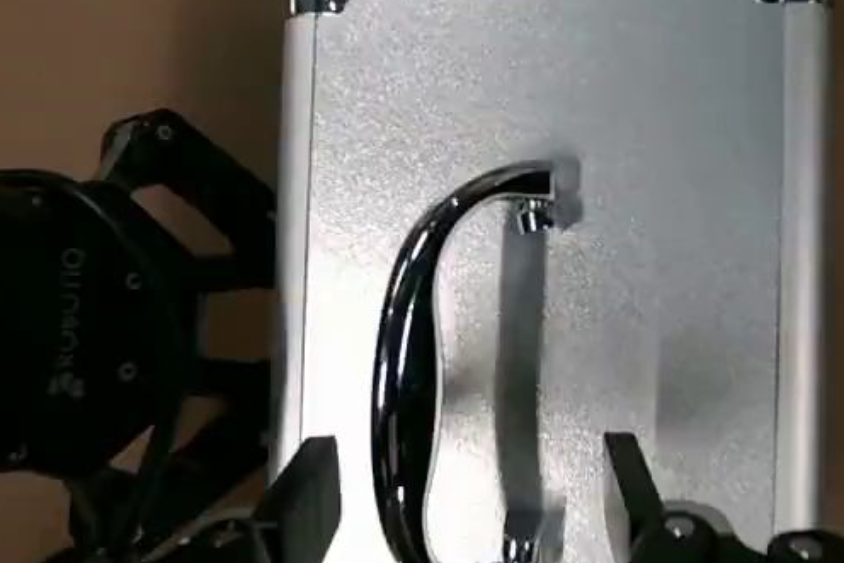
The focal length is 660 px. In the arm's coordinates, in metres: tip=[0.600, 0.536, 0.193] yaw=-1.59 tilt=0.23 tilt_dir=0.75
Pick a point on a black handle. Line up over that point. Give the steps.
Black handle: pixel (407, 390)
Where the gripper would land: (494, 427)
Error right in the picture ≈ -0.017 m
Error up in the picture ≈ 0.014 m
Picture right, in the arm's axes = (cos(yaw), sin(yaw)) = (cos(-1.59), sin(-1.59)) = (-0.019, -1.000)
Picture up, in the arm's axes = (-sin(yaw), cos(yaw)) = (1.000, -0.019)
Move = error right × picture right + error up × picture up = -0.017 × (-0.019, -1.000) + 0.014 × (1.000, -0.019) = (0.014, 0.017) m
Goal = tip + move = (0.600, 0.536) + (0.014, 0.017) = (0.614, 0.553) m
Length of the move = √(0.014² + 0.017²) = 0.022 m
Lined up already (within 0.02 m)? 0.022 ≥ 0.02, so no
